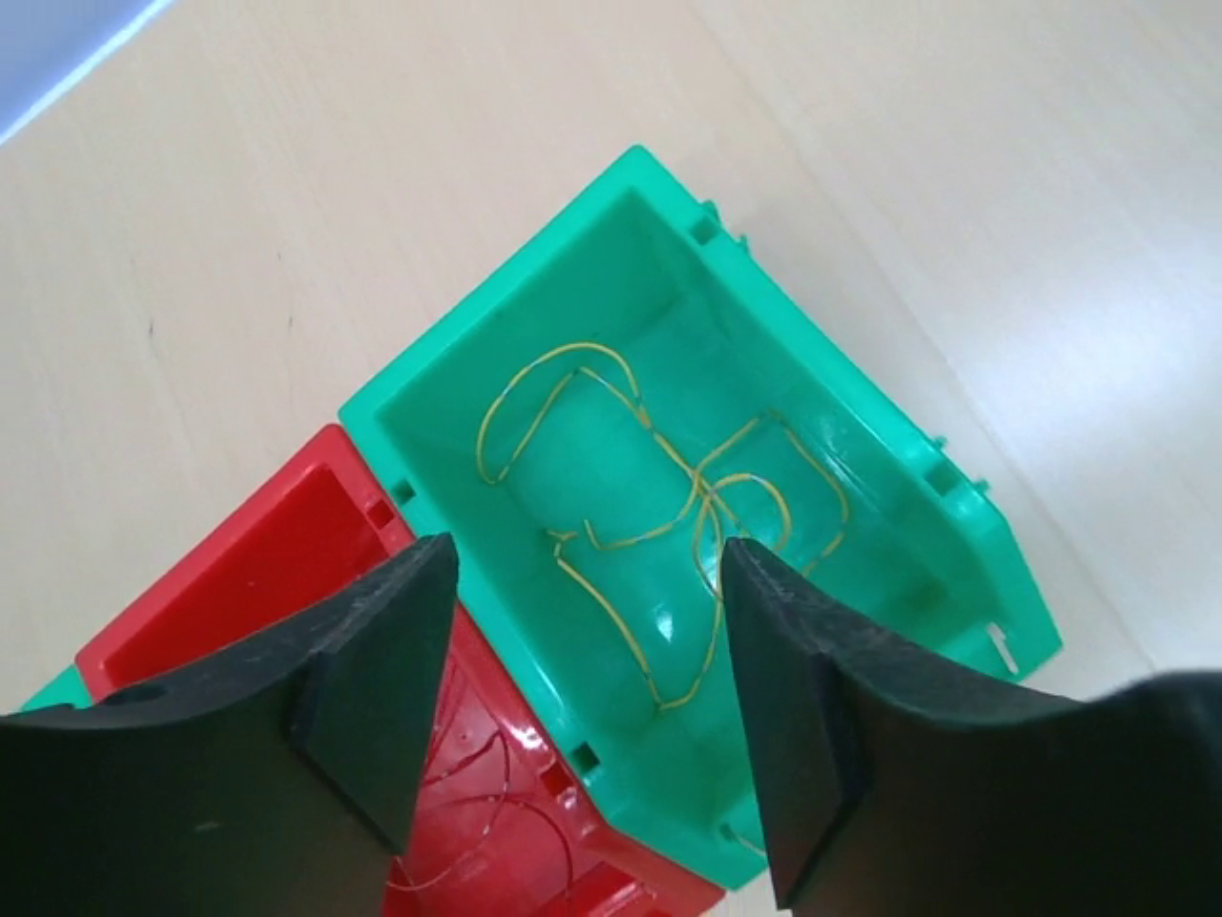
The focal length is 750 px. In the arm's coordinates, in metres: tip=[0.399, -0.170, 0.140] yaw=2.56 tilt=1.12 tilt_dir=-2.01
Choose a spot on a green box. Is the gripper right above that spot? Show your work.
Green box: pixel (638, 272)
Spot straight below the gripper: (699, 583)
Offset right in the picture ~ -0.009 m
Offset up in the picture ~ 0.099 m
Picture right, in the arm's axes = (cos(yaw), sin(yaw)) = (cos(2.56), sin(2.56)) = (-0.836, 0.549)
Picture up, in the arm's axes = (-sin(yaw), cos(yaw)) = (-0.549, -0.836)
Move = offset right * picture right + offset up * picture up = -0.009 * (-0.836, 0.549) + 0.099 * (-0.549, -0.836) = (-0.047, -0.088) m
Target = tip + move = (0.399, -0.170) + (-0.047, -0.088) = (0.352, -0.258) m
Length of the move = sqrt((-0.047)**2 + (-0.088)**2) = 0.100 m
Lined up (within 0.02 m)? 0.100 >= 0.02, so no
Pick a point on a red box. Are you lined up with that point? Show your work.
Red box: pixel (510, 845)
Spot straight below the gripper: (699, 583)
Offset right in the picture ~ -0.072 m
Offset up in the picture ~ -0.093 m
Picture right, in the arm's axes = (cos(yaw), sin(yaw)) = (cos(2.56), sin(2.56)) = (-0.836, 0.549)
Picture up, in the arm's axes = (-sin(yaw), cos(yaw)) = (-0.549, -0.836)
Move = offset right * picture right + offset up * picture up = -0.072 * (-0.836, 0.549) + (-0.093) * (-0.549, -0.836) = (0.111, 0.038) m
Target = tip + move = (0.399, -0.170) + (0.111, 0.038) = (0.510, -0.132) m
Length of the move = sqrt(0.111**2 + 0.038**2) = 0.117 m
Lined up (within 0.02 m)? 0.117 >= 0.02, so no
